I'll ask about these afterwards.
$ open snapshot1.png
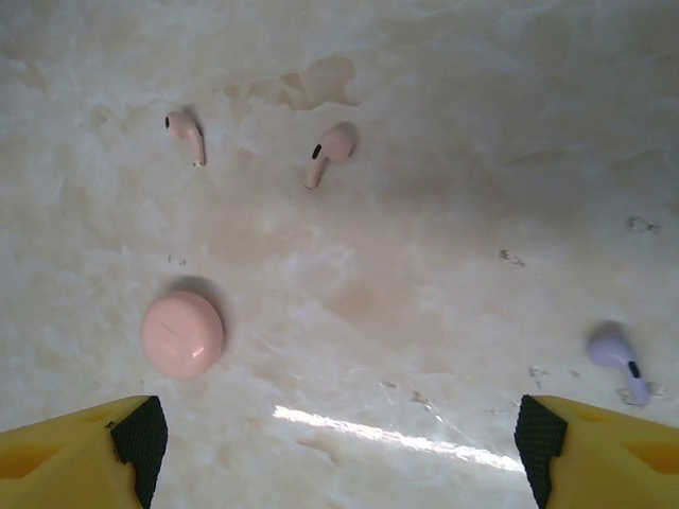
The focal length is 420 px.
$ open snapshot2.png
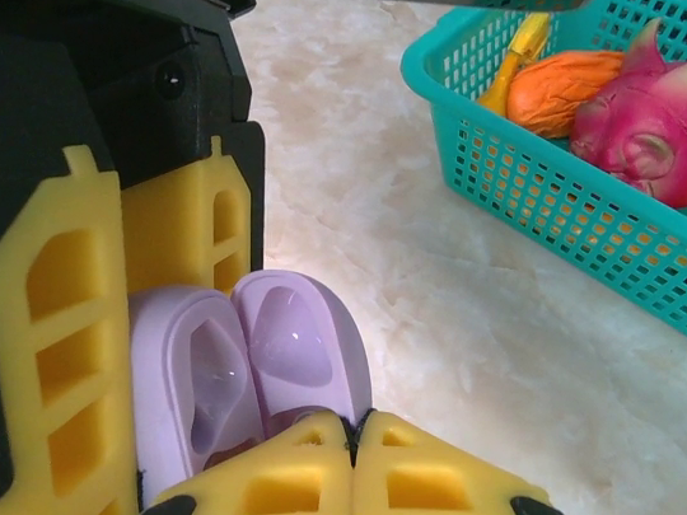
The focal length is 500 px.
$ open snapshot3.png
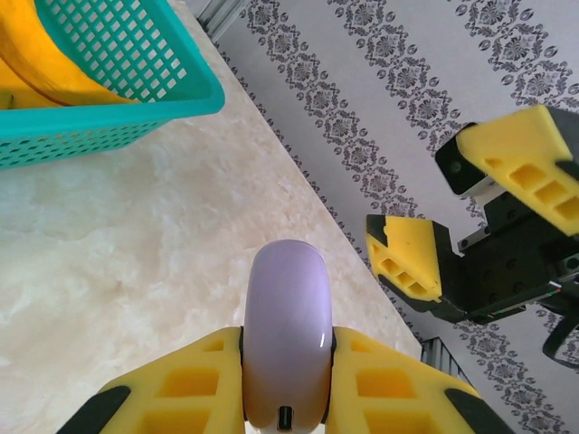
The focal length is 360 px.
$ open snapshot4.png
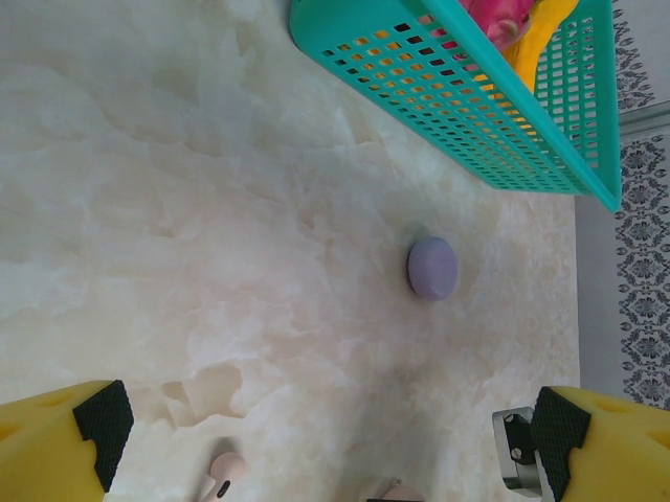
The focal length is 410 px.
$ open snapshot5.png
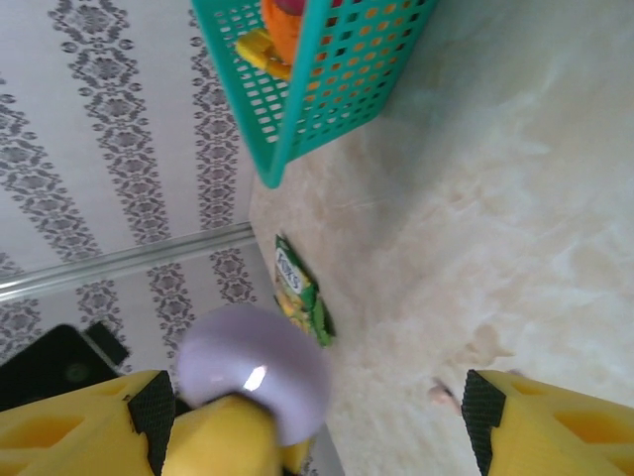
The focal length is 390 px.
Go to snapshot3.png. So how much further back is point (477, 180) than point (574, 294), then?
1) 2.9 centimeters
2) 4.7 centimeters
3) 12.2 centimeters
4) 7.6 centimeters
2)
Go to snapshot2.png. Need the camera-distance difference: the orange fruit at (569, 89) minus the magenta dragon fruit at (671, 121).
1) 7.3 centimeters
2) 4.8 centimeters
1)
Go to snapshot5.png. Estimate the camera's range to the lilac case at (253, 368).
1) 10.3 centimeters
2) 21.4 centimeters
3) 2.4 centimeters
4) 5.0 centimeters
1)
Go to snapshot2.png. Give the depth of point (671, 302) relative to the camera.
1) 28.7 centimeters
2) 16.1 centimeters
1)
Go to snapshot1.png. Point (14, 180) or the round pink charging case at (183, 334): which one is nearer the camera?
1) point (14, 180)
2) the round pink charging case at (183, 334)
2)
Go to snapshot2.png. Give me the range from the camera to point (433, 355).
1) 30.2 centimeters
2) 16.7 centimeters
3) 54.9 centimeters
1)
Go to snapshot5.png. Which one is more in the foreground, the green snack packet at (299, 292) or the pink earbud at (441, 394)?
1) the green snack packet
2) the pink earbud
2)
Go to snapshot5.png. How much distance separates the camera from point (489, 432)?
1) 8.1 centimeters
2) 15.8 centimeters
1)
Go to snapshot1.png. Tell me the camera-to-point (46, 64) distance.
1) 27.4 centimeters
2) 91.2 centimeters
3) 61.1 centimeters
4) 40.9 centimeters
1)
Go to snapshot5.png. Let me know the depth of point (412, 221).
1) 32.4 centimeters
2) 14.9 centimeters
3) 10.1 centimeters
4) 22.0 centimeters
1)
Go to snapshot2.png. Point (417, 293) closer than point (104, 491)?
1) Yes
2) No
2)
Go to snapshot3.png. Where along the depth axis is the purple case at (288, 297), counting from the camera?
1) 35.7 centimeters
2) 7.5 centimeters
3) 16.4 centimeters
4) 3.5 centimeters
2)
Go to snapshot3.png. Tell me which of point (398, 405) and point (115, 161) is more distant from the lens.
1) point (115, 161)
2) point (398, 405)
1)
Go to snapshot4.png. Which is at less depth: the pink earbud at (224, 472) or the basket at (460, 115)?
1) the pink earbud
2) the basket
1)
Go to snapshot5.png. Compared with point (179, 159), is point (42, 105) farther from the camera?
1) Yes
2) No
2)
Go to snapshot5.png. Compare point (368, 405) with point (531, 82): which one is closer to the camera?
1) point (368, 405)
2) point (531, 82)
2)
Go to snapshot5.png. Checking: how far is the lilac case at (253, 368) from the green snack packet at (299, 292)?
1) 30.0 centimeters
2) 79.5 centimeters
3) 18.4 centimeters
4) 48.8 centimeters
4)
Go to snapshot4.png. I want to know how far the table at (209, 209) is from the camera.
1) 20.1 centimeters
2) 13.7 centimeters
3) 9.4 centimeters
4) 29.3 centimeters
1)
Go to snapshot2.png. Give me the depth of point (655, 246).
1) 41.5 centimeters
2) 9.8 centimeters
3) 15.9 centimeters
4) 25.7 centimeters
4)
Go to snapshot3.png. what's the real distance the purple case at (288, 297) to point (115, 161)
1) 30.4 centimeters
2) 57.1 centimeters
1)
